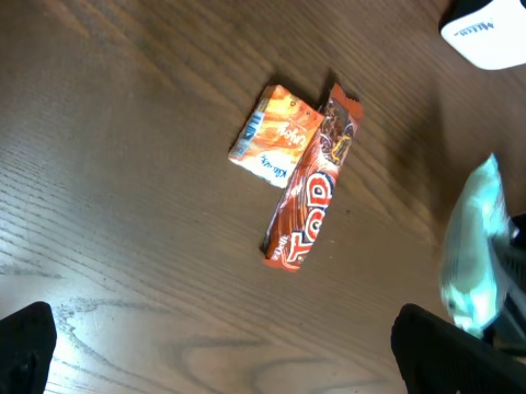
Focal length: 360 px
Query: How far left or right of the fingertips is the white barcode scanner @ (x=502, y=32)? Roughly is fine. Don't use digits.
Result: Right twenty-five centimetres.
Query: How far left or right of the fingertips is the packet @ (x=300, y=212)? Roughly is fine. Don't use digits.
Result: Right seven centimetres.
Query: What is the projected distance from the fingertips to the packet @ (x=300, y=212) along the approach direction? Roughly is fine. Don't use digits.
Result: Twenty-two centimetres.
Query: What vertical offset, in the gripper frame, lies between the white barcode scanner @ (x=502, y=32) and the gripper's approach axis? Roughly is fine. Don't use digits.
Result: Up seven centimetres.
